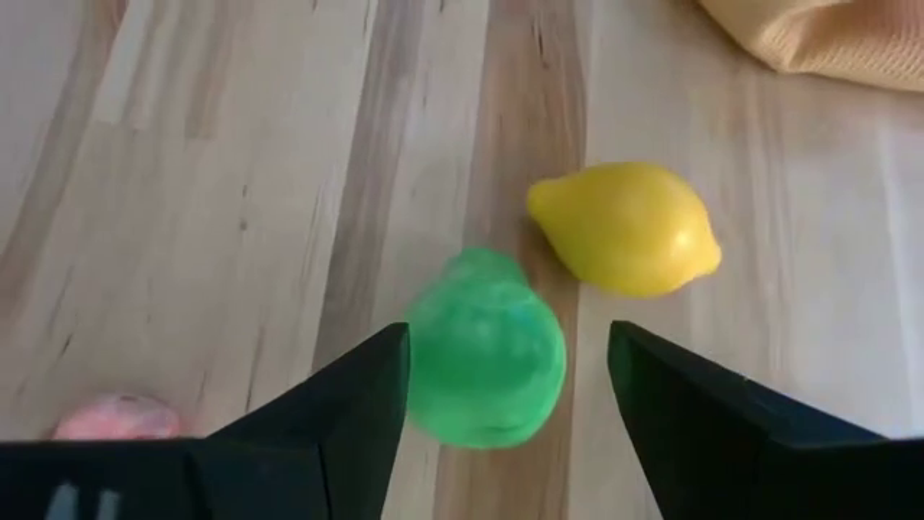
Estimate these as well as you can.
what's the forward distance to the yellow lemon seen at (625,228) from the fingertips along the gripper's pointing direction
4 cm.
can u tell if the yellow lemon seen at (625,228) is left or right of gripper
Should be right.
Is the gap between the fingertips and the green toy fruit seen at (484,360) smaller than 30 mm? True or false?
True
